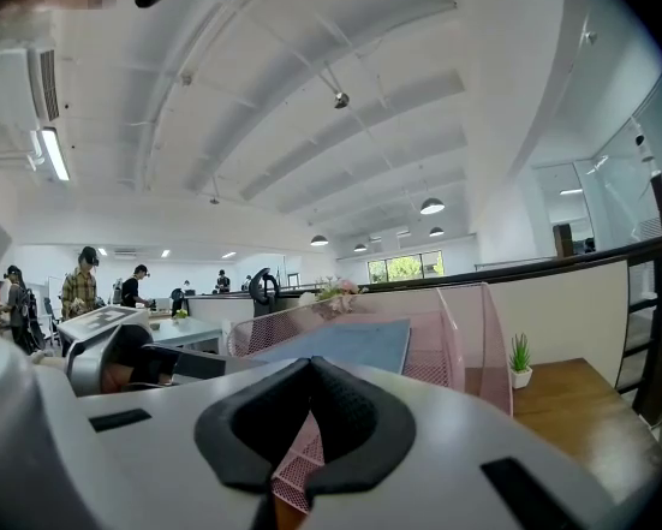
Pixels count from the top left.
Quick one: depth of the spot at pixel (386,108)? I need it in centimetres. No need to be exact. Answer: 236 cm
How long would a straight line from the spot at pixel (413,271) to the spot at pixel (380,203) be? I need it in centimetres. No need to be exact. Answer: 226 cm
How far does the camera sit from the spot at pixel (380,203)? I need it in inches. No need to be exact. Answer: 193 in
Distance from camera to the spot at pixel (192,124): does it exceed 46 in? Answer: Yep
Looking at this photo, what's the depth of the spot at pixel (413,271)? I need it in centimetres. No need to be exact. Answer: 537 cm
